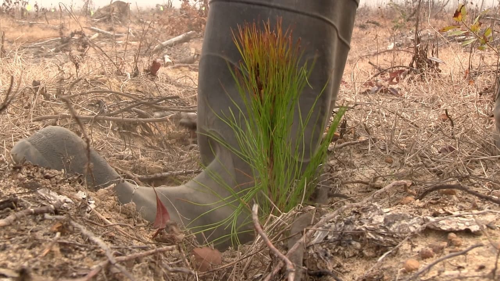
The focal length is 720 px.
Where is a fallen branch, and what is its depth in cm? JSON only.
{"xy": [101, 118], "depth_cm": 161.2}
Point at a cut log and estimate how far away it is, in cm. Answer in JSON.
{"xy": [174, 41], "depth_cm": 362.2}
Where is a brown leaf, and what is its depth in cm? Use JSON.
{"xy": [160, 214], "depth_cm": 114.6}
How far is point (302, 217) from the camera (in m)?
1.11
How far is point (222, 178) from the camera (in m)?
1.28
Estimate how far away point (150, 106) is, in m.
1.69
